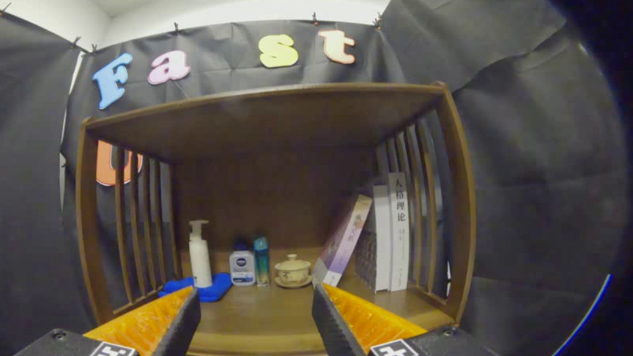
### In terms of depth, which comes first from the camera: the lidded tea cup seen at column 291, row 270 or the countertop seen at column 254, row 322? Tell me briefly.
The countertop.

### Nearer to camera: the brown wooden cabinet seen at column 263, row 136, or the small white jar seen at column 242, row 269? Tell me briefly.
The nearer one is the brown wooden cabinet.

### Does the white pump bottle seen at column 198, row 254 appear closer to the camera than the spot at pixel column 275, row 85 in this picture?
yes

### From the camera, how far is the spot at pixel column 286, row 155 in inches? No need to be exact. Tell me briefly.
Depth: 27 inches.

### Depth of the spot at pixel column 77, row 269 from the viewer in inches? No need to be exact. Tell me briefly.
About 29 inches.

